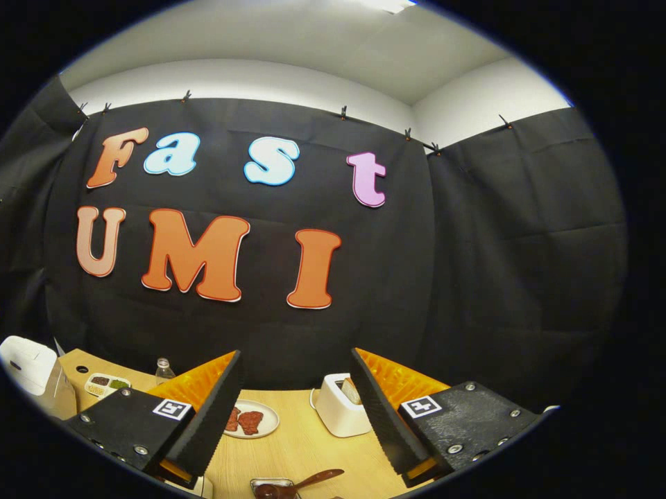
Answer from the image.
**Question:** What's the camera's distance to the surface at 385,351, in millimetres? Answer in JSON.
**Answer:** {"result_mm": 850}

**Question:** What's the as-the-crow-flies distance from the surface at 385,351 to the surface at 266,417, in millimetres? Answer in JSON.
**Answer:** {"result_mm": 576}

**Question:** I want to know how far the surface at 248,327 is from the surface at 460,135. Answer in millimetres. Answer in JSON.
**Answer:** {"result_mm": 2121}

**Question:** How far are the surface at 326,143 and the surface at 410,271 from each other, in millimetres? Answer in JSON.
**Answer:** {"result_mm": 711}

